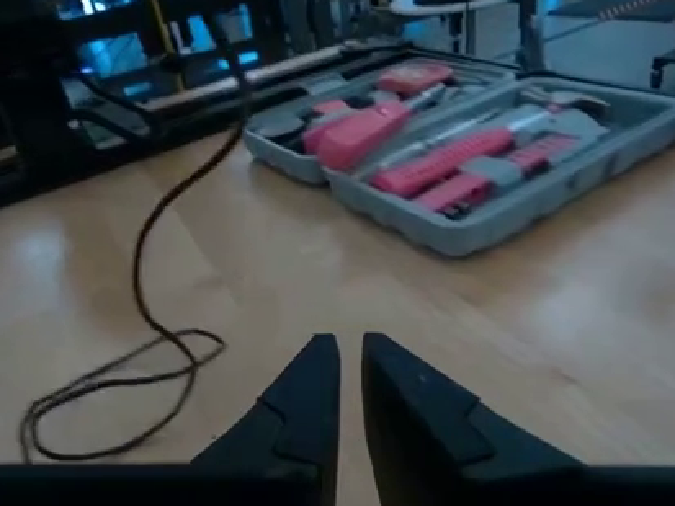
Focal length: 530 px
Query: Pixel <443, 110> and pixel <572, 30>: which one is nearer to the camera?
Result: In the comparison between pixel <443, 110> and pixel <572, 30>, the closer to the camera is pixel <443, 110>.
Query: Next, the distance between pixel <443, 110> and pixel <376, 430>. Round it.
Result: Pixel <376, 430> lies at a distance from pixel <443, 110> of about 0.33m.
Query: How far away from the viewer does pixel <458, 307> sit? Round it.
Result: The camera is separated from pixel <458, 307> by 0.24m.
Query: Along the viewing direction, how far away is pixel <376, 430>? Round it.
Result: The z-distance from the camera to pixel <376, 430> is 0.09m.
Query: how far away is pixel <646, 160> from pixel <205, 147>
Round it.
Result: The actual distance between pixel <205, 147> and pixel <646, 160> is close to 0.33m.
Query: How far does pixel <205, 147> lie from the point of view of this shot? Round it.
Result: From where the picture was taken, pixel <205, 147> is about 0.47m away.
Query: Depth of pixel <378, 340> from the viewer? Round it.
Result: Relative to the camera, pixel <378, 340> sits at a depth of 0.10m.
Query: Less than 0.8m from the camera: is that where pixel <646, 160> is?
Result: Yes.
